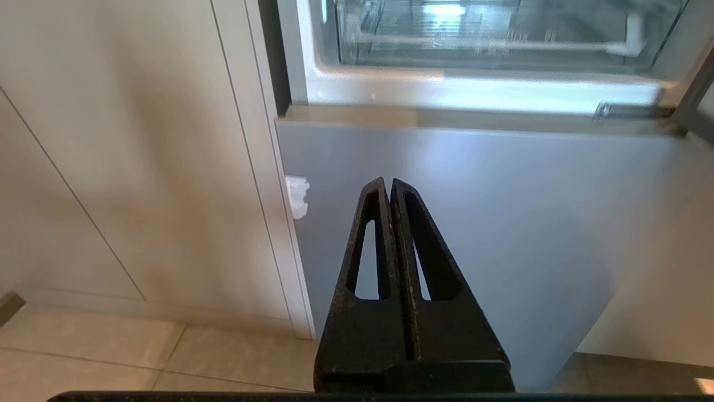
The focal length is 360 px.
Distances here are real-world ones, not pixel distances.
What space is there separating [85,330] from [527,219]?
1.34m

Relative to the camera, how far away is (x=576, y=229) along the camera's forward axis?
585 mm

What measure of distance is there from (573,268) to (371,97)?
0.46 meters

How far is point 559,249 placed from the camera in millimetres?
616

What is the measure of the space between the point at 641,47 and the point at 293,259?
0.75m

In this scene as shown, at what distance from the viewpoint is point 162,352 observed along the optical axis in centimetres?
108.5

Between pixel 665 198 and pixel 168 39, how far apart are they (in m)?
0.79

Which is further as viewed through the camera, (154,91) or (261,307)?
(261,307)

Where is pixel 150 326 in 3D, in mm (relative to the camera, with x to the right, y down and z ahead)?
(-668, 411, 1150)

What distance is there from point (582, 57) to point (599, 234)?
27.6 centimetres

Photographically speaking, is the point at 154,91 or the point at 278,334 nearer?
the point at 154,91

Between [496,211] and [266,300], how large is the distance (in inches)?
27.02

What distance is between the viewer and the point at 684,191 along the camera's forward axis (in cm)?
51.9

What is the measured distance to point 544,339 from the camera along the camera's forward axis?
0.78 meters

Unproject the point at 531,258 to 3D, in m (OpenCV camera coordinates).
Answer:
(0.298, 0.105, 0.635)

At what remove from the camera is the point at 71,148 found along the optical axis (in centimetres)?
74.8

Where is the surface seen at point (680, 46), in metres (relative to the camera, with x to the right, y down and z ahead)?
(0.420, -0.198, 0.480)

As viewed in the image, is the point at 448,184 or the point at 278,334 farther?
the point at 278,334

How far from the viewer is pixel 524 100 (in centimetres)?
53.3

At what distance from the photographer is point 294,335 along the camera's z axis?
1.10 m

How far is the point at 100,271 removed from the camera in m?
1.04
